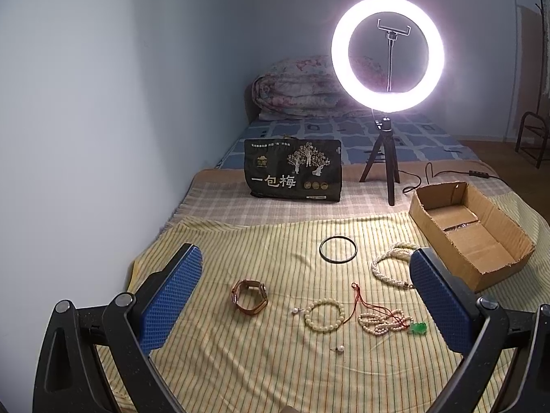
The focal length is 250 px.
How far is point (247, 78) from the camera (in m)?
1.29
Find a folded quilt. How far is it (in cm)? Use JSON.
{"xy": [303, 90], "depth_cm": 125.0}
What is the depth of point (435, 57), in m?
0.46
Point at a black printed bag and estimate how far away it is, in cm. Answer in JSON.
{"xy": [292, 175], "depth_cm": 59.7}
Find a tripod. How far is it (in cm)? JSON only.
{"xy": [390, 162], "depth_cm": 57.7}
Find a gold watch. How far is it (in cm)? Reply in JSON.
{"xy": [250, 296], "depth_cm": 37.0}
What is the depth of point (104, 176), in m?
0.35
